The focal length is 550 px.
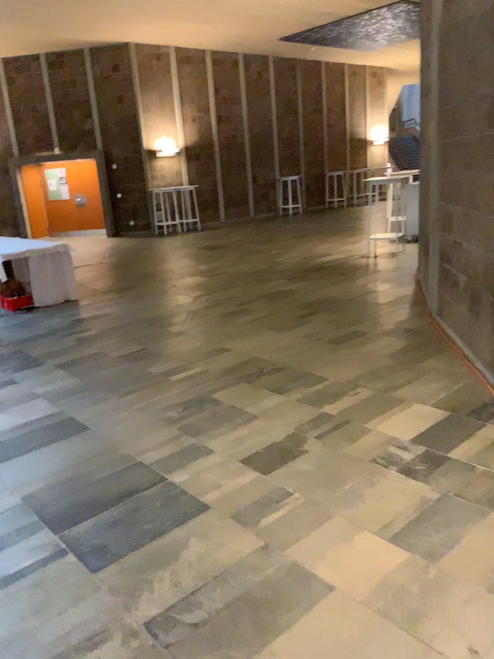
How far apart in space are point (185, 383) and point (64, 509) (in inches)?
60.6

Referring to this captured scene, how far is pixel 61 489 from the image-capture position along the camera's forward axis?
2.76 m

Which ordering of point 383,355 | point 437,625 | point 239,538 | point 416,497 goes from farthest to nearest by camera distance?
point 383,355 → point 416,497 → point 239,538 → point 437,625

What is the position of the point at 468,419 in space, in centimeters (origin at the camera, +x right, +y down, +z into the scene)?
(127, 56, 314)

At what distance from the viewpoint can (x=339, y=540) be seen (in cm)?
222

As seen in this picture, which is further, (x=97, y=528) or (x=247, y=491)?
(x=247, y=491)

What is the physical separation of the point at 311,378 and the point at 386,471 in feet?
4.29

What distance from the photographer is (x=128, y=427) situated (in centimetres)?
338

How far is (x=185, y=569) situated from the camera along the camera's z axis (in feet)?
6.99

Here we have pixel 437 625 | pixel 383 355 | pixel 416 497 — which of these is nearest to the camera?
pixel 437 625

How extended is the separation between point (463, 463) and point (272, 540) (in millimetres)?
1078

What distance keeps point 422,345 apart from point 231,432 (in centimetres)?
198

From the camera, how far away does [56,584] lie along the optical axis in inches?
82.7

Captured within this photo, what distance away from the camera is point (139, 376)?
422cm

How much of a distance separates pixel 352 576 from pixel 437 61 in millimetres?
4017

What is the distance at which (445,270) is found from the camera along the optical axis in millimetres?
4441

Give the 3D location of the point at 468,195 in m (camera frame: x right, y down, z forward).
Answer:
(1.52, -0.86, 3.75)

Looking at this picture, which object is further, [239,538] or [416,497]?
[416,497]

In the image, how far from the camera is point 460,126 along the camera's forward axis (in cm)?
381

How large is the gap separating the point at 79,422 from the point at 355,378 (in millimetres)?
1884

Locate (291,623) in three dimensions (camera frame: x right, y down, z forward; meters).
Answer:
(0.15, 1.01, 1.84)

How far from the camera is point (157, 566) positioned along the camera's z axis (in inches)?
84.8
